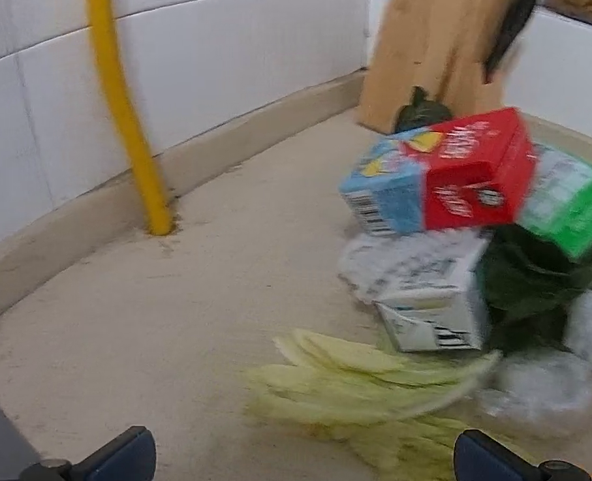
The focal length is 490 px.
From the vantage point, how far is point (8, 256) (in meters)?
0.312

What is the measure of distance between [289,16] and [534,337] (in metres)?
0.402

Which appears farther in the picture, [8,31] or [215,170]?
[215,170]

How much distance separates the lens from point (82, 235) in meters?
0.362

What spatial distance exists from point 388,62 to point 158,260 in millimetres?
320

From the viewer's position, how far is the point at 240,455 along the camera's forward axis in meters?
0.227

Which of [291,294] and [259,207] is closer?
[291,294]

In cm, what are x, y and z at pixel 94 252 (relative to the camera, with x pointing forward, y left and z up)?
(37.1, 16.2, -0.5)

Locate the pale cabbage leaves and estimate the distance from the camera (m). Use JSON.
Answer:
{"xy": [368, 390], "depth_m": 0.230}

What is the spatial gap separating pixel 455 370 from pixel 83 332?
0.767 feet

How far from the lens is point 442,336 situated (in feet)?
0.836

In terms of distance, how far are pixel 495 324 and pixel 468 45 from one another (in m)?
0.295

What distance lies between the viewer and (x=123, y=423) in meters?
0.243

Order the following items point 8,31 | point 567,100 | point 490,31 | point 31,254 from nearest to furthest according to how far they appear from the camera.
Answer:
point 8,31, point 31,254, point 490,31, point 567,100

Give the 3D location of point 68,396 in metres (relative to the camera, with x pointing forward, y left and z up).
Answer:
(0.257, 0.137, -0.088)

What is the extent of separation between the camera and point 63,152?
1.111ft

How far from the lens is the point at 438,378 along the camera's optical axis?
23.7 cm

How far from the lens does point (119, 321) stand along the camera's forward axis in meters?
0.308
